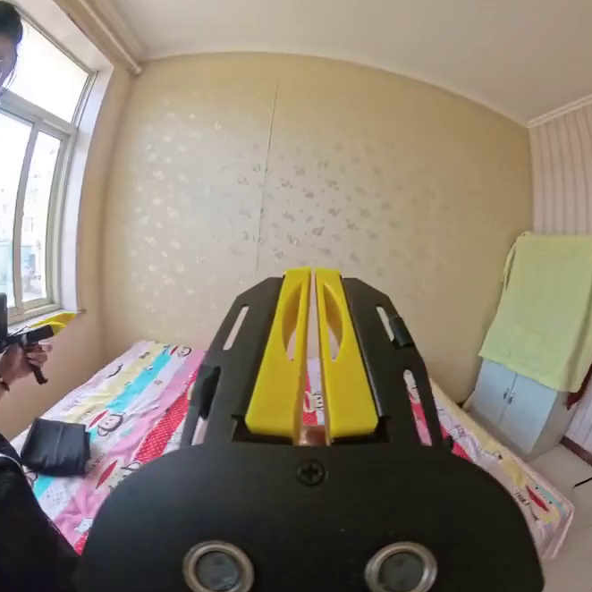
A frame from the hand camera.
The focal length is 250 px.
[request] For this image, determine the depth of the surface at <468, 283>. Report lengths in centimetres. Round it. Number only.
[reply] 196
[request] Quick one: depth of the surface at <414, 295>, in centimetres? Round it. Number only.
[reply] 197
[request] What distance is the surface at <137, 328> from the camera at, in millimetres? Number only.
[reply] 2012
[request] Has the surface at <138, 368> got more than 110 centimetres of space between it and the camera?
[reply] yes
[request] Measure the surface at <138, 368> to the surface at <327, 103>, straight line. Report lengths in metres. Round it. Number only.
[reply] 2.56
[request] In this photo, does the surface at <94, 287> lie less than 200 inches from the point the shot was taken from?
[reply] yes
